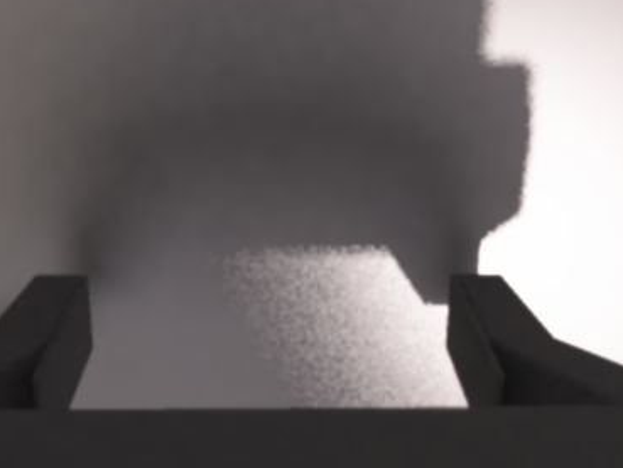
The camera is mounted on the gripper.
How big is the sideways gap from the hand to point (86,10), and which way?
left: 2.4cm
If I wanted my jaws lined up with point (394,21), how far would I slide sideways?
right: 1.7cm
Along the approach direction, how far must the gripper still advance to reach point (394,21)?
0.5cm
how far forward must the claw go to be level with point (86,10)
0.6cm
In the gripper's own frame, where vertically is point (86,10) compared with the gripper's line of pointing?
up: 4.2cm
